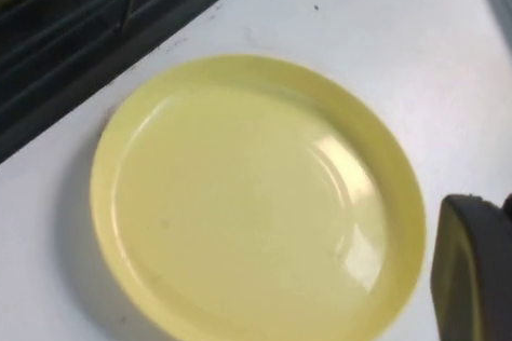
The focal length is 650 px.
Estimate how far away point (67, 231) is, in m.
0.341
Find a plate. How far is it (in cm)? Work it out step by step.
Location: (255, 200)
Opposite edges: (90, 205), (422, 205)
Span in pixels = 422 - 90 = 332 px
Actual span ≈ 17.8 cm
Depth = focal length * actual span / span in pixels = 650 * 17.8 / 332 = 34.8 cm
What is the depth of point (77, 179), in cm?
35.7
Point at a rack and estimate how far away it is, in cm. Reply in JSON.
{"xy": [62, 54], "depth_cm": 37.6}
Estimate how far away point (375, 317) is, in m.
0.326
